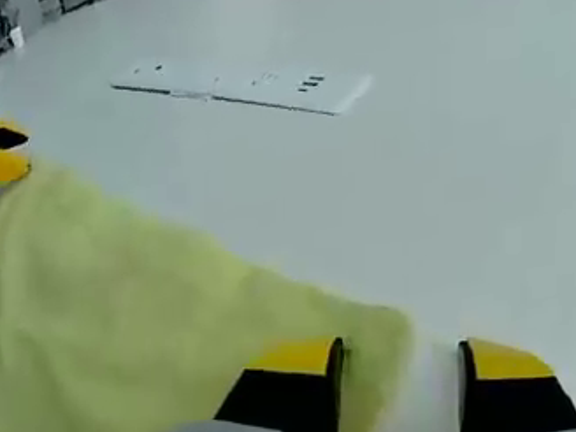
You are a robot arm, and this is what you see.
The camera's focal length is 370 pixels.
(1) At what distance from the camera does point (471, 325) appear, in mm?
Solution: 122
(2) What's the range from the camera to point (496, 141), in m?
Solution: 0.186
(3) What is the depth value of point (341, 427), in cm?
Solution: 10.8
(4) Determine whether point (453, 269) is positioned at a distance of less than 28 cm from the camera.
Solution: Yes.
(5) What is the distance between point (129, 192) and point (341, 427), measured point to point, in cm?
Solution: 18.5
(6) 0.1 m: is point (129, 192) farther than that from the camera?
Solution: Yes.
